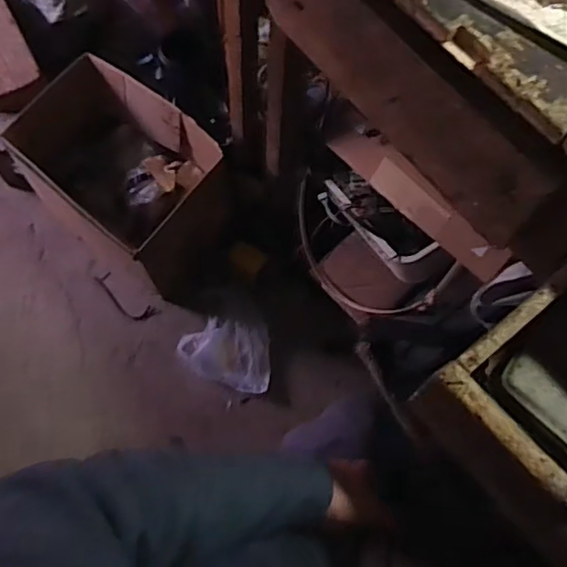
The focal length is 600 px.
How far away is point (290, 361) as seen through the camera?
1205mm

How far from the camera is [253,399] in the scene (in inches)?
45.91

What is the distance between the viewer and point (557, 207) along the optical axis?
602 mm

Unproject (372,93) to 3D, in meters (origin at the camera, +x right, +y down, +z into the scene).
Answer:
(0.091, -0.196, 0.630)

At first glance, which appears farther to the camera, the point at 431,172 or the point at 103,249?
the point at 103,249

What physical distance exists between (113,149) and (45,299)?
0.34 m

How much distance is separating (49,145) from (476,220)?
871 millimetres

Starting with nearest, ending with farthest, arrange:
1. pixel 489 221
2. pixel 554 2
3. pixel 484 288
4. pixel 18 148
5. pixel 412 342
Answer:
pixel 554 2 → pixel 489 221 → pixel 484 288 → pixel 412 342 → pixel 18 148

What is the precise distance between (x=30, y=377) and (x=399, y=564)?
756 mm

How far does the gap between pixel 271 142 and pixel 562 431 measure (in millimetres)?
693

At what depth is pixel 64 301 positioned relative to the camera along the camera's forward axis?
3.974 ft

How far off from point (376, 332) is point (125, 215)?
0.55 metres

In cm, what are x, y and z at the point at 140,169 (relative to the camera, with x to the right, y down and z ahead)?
(-27.9, -22.2, 117.0)

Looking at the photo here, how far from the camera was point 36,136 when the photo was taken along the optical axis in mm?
1141

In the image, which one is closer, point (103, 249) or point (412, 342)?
point (412, 342)

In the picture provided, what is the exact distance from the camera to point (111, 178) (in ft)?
4.08

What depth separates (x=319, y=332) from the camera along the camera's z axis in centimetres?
122.2

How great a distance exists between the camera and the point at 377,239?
0.97m

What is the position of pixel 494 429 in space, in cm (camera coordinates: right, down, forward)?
(15.2, 10.6, 44.0)

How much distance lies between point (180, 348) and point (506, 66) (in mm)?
837

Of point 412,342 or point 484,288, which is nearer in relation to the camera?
point 484,288

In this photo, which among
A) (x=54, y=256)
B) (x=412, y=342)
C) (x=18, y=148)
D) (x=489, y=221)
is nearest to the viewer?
(x=489, y=221)

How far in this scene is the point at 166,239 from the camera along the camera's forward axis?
117.8 cm
